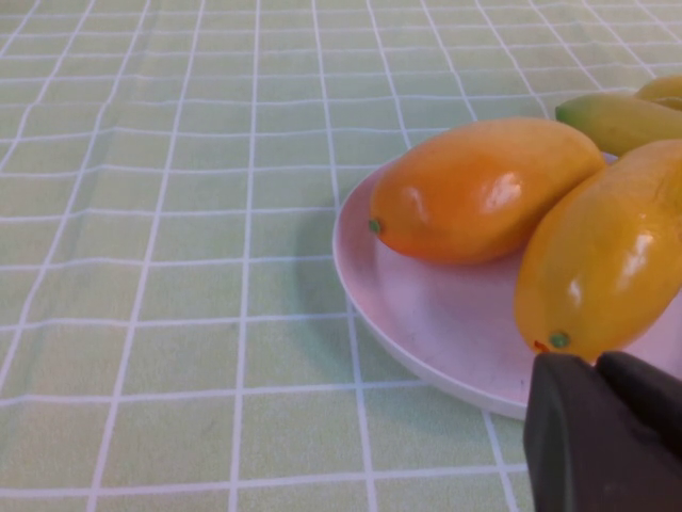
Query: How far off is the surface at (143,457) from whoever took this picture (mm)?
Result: 243 millimeters
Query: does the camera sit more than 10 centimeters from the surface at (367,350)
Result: yes
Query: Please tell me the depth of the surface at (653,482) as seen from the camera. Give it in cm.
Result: 6.9 centimeters
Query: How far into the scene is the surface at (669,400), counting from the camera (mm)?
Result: 91 millimeters
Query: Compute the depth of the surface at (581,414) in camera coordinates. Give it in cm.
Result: 8.7 centimeters
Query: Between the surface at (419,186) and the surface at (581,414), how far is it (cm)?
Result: 20.2 centimeters
